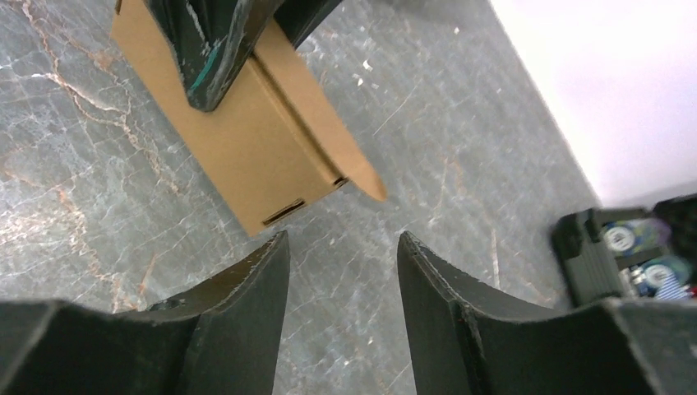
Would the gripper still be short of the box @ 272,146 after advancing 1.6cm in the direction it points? Yep.
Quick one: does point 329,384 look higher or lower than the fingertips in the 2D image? Lower.
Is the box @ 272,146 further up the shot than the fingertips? Yep.
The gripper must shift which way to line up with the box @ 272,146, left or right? Left.
